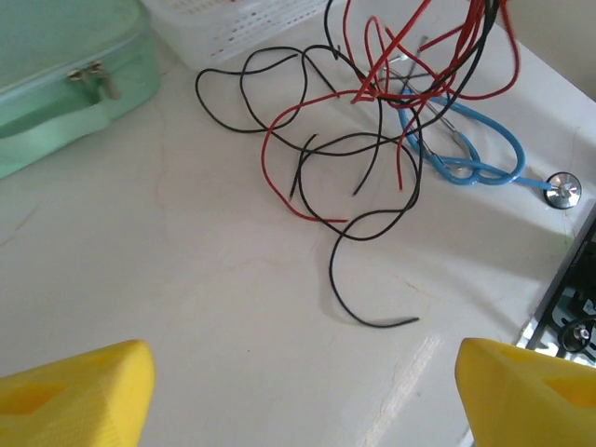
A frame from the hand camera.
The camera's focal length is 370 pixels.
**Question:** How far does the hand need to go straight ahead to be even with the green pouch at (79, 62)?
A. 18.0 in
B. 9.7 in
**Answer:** B

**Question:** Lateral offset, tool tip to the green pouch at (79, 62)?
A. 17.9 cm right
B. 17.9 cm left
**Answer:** B

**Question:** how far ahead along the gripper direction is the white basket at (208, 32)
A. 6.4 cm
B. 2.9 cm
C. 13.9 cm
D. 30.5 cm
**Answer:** D

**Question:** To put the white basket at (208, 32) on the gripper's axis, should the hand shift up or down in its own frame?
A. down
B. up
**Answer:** B

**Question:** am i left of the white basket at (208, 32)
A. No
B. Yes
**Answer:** A

